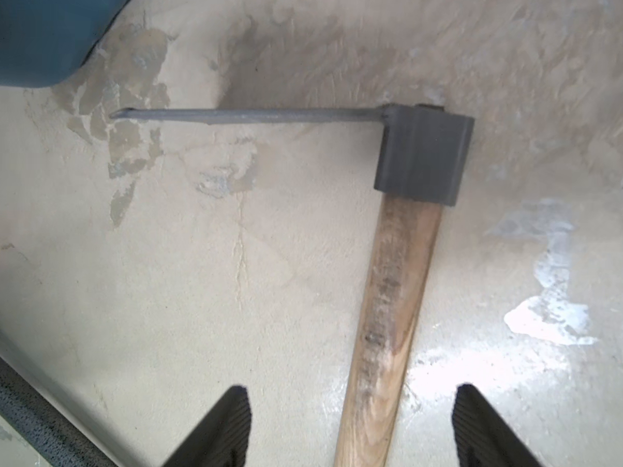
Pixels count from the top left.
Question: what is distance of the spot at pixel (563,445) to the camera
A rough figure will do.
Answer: That's 6 inches.

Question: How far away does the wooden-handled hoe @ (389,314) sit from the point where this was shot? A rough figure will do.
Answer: I'd say 6 inches.

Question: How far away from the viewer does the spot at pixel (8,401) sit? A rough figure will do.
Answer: 12 inches or so.

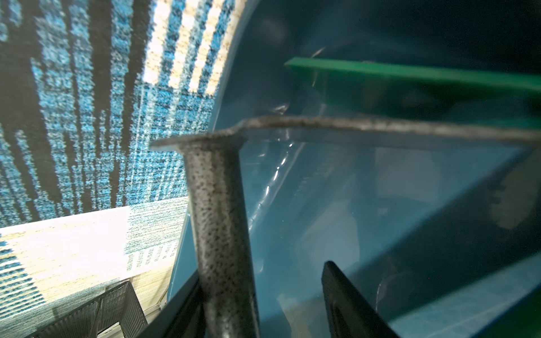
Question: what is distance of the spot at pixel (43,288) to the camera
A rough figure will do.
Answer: That's 10 inches.

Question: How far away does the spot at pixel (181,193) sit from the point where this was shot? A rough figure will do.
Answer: I'd say 9 inches.

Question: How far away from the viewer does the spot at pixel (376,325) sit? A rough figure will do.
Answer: 2 inches or so.

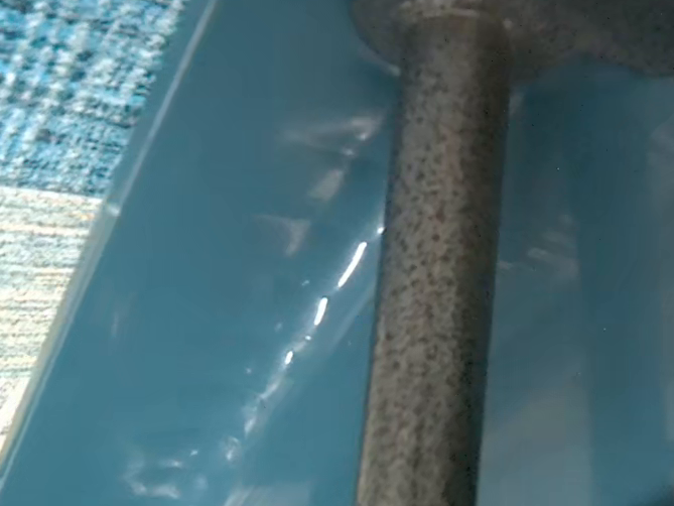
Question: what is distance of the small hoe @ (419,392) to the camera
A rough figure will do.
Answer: That's 4 inches.

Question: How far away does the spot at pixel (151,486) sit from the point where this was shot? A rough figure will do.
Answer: I'd say 9 inches.

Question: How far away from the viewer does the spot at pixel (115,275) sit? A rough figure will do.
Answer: 7 inches or so.

